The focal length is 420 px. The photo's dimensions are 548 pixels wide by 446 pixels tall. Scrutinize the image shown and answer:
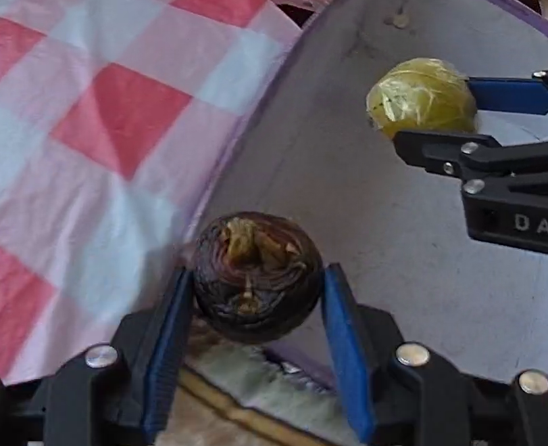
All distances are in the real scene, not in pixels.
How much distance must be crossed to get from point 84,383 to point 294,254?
0.066 m

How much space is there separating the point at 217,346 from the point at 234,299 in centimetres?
8.3

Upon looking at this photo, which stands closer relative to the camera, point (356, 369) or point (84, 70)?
point (356, 369)

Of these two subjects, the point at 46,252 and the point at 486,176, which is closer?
the point at 486,176

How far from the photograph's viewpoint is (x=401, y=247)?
30.6 cm

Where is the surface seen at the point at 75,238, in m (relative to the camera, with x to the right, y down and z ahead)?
(-0.085, 0.008, 0.165)

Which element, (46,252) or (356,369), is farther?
(46,252)

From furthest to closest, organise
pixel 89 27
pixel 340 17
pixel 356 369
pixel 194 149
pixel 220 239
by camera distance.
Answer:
pixel 340 17, pixel 89 27, pixel 194 149, pixel 220 239, pixel 356 369

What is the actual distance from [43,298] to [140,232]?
5.1cm

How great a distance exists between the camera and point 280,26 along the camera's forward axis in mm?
227

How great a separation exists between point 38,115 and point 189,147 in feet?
0.280

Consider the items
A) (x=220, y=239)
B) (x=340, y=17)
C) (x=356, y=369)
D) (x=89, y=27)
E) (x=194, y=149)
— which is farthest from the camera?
(x=340, y=17)

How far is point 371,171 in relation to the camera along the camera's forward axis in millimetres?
331

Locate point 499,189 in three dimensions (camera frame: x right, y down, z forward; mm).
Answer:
(71, -9, 117)

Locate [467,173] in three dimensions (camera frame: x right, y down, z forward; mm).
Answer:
(70, -16, 138)

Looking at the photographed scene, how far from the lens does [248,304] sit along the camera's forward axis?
11.2 cm

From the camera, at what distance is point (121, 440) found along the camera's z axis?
0.218 ft

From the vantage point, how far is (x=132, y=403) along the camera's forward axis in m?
0.070

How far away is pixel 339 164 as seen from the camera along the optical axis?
0.330 metres

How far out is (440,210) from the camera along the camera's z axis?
324mm

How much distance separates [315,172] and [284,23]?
4.98 inches

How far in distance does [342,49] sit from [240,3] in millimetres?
136

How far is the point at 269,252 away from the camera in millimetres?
114
